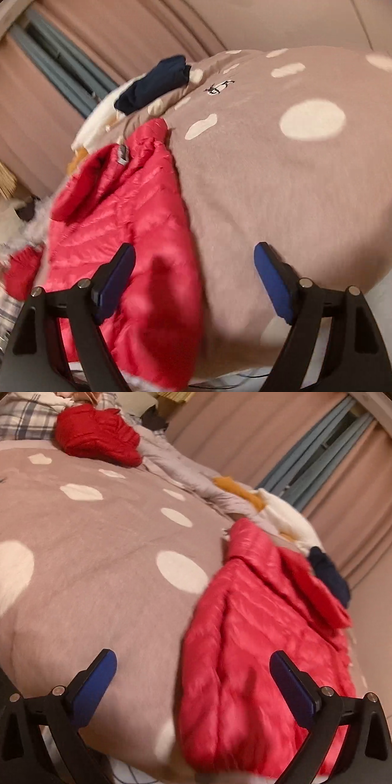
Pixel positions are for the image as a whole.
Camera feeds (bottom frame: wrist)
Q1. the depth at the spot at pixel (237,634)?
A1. Around 14.0 centimetres.

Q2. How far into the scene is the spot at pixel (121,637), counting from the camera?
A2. Around 11.6 centimetres.

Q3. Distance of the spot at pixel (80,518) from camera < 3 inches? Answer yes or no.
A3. No.

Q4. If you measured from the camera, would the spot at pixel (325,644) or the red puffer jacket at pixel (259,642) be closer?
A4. The red puffer jacket at pixel (259,642).

